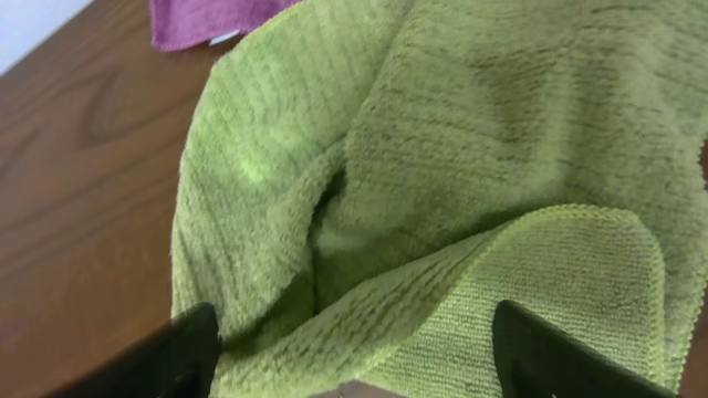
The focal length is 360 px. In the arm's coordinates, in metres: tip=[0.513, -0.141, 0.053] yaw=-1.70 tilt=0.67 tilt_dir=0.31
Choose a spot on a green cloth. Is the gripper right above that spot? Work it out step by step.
Green cloth: at (440, 167)
Spot straight below the gripper: (397, 303)
Error right in the image ≈ 0.023 m
Error up in the image ≈ 0.049 m
Image right, in the arm's axes = (cos(yaw), sin(yaw)) = (cos(-1.70), sin(-1.70)) = (-0.129, -0.992)
Image up, in the arm's axes = (-sin(yaw), cos(yaw)) = (0.992, -0.129)
Move = error right * image right + error up * image up = 0.023 * (-0.129, -0.992) + 0.049 * (0.992, -0.129) = (0.046, -0.029) m
Target = tip + move = (0.513, -0.141) + (0.046, -0.029) = (0.559, -0.170) m
Length of the move = sqrt(0.046^2 + (-0.029)^2) = 0.054 m
Lined up (within 0.02 m)? 0.054 >= 0.02, so no
